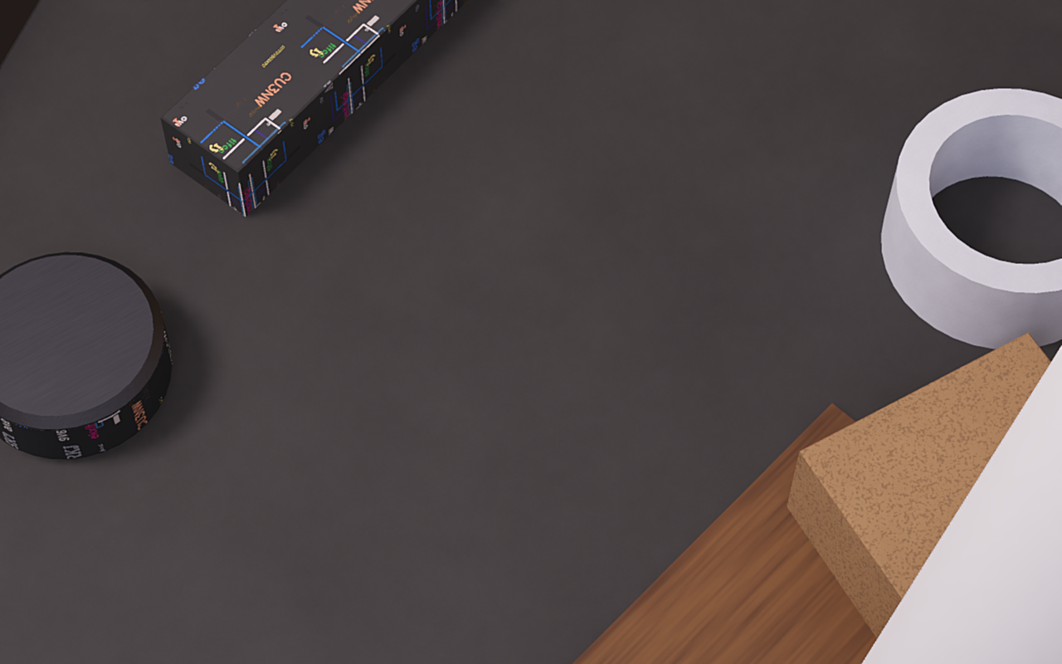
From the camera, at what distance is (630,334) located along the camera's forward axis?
1.038 meters

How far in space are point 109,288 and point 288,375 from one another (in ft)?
0.275

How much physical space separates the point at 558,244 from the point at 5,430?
252 millimetres

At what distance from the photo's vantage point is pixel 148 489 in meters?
1.000

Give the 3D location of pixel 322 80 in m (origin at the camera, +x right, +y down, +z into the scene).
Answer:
(-0.092, -0.111, 1.058)

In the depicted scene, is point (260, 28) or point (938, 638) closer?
point (938, 638)

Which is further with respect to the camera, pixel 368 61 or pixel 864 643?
pixel 368 61

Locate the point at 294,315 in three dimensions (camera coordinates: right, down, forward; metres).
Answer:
(-0.103, -0.007, 1.042)

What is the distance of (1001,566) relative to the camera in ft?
1.627

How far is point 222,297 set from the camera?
1.046 metres

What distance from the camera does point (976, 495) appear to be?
51.3 cm

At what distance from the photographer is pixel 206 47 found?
1.113m

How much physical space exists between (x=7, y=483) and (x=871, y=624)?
36.0 cm

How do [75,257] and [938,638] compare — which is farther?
[75,257]

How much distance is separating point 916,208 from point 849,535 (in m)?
0.155

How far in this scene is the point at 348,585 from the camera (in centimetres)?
97.9

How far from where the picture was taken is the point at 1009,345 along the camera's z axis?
38.35 inches

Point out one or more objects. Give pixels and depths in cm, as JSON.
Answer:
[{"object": "can", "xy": [78, 355], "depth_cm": 99.1}]
